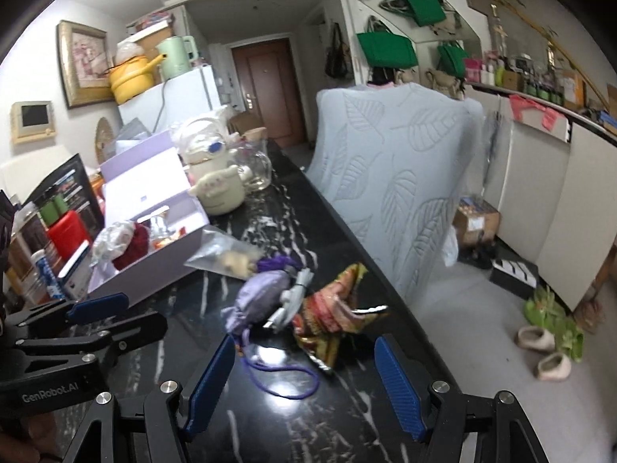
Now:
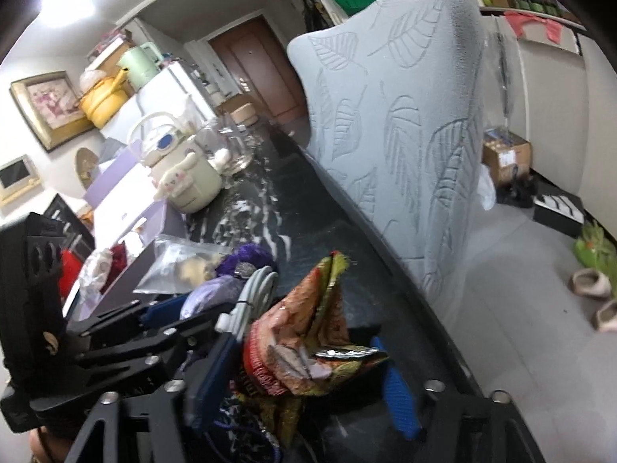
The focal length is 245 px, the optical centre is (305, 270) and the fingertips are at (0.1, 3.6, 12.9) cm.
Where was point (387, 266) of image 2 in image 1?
[383, 284]
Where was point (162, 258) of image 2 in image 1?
[212, 244]
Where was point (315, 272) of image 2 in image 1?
[350, 269]
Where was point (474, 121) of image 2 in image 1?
[452, 201]
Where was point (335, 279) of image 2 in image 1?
[361, 276]
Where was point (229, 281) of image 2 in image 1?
[284, 274]
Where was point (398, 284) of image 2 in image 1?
[391, 299]
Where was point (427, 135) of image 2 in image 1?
[417, 203]
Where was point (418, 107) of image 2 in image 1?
[416, 182]
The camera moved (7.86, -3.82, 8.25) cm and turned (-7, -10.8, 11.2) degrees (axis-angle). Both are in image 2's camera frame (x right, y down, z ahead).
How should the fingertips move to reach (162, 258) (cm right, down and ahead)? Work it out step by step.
In image 1: (212, 244)
Lens distortion: too large to triangulate
Depth by eye ≈ 21.9 cm
Right of the camera ≈ -14.5 cm
Down from the camera ≈ -1.3 cm
Offset = (right, down, depth) − fingertips = (-14.5, -1.3, 21.9) − (0.1, 3.6, 12.9) = (-14.6, -4.9, 9.0) cm
Between the fingers? no
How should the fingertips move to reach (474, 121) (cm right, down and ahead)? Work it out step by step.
In image 1: (452, 201)
Lens distortion: too large to triangulate
Depth by eye ≈ 15.9 cm
Right of the camera ≈ 16.2 cm
Down from the camera ≈ -14.2 cm
Offset = (right, down, depth) − fingertips = (16.2, -14.2, 15.9) − (0.1, 3.6, 12.9) = (16.1, -17.8, 3.0) cm
Between the fingers? no
